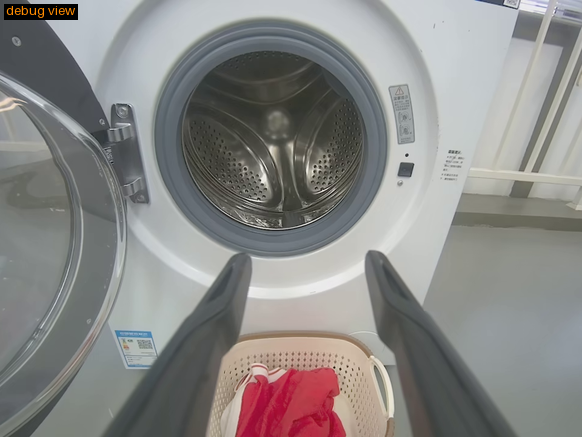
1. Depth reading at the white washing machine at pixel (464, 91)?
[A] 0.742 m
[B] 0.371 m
[B]
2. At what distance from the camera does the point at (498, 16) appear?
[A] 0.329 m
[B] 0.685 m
[A]
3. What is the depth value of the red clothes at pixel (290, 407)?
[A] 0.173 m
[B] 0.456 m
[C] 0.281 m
[B]
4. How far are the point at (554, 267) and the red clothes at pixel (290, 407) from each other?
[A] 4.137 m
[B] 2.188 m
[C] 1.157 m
[C]
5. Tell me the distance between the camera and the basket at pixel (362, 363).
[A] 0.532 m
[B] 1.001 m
[A]
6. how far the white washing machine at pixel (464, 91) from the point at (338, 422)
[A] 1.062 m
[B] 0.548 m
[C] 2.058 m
[B]
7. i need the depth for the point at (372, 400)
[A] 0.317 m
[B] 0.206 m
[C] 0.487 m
[C]
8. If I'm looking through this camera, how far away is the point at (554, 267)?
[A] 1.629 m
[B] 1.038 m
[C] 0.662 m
[B]
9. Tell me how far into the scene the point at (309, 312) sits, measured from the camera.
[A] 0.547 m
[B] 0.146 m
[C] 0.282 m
[A]
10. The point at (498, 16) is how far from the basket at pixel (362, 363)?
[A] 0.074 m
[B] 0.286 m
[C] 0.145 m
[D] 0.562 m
[D]
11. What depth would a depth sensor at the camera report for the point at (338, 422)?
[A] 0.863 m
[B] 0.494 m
[B]
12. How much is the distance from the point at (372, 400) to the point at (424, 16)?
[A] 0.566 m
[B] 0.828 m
[A]
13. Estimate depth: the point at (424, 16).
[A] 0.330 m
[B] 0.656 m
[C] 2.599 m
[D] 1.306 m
[A]
